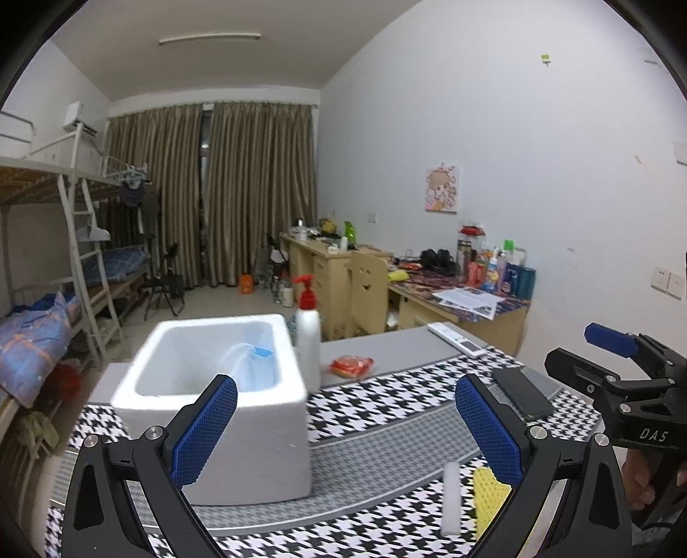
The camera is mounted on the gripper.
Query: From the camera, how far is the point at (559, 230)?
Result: ~0.87 m
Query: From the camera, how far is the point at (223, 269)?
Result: ~3.51 m
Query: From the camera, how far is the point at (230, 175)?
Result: ~3.12 m
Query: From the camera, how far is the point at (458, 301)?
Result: ~0.94 m
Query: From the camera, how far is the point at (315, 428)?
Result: ~0.36 m
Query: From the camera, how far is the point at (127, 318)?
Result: ~2.22 m
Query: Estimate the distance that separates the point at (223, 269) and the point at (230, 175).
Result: ~1.35 m
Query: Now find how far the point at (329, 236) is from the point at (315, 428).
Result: ~2.79 m
